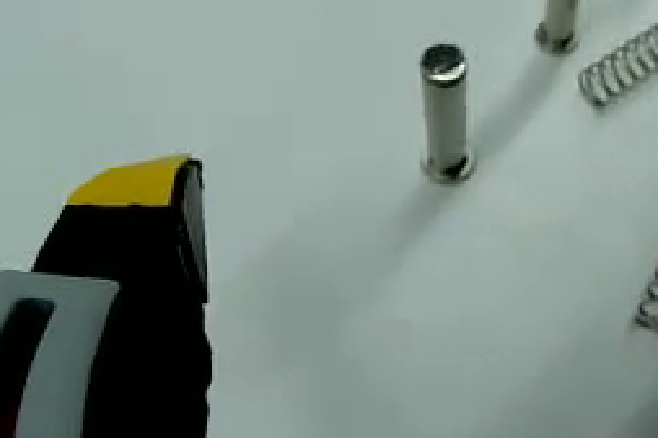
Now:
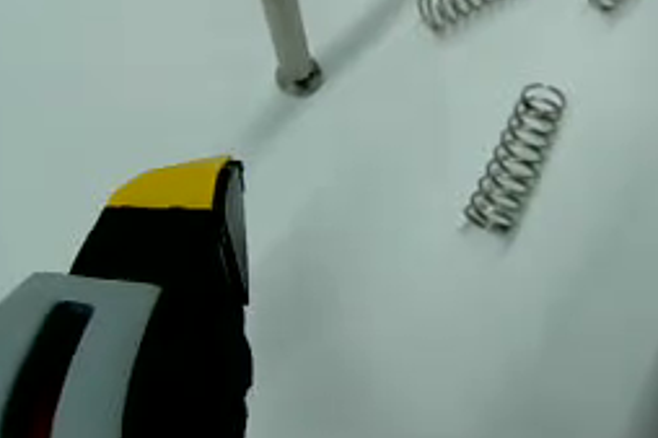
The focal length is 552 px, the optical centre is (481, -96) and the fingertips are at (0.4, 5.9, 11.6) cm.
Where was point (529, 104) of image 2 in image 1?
out of view
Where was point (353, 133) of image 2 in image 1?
[513, 225]
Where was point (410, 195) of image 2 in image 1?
[578, 290]
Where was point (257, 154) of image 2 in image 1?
[409, 245]
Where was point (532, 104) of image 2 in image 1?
out of view
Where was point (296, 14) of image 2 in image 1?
[461, 117]
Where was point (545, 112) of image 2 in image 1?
out of view
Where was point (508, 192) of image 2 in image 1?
out of view
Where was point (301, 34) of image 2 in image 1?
[462, 131]
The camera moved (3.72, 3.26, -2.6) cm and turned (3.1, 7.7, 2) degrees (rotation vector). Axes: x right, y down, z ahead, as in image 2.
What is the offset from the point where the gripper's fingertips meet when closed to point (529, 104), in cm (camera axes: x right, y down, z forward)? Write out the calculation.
Same point in image 1: out of view, so can't triangulate
Depth: about 18.1 cm
Right of the camera: about 1.7 cm
Down from the camera: about 6.9 cm
Offset = (right, down, depth) - fingertips = (1.7, 6.9, 18.1) - (0.4, 5.9, 11.6) = (1.3, 1.0, 6.5) cm
If I closed now, would that point be between the fingertips? no
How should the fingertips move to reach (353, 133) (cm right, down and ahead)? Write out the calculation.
Same point in image 1: (513, 225)
Lens distortion: too large to triangulate
Depth: about 17.2 cm
Right of the camera: about -4.3 cm
Down from the camera: about 7.8 cm
Offset = (right, down, depth) - fingertips = (-4.3, 7.8, 17.2) - (0.4, 5.9, 11.6) = (-4.7, 1.9, 5.6) cm
If I closed now, would that point be between the fingertips? no
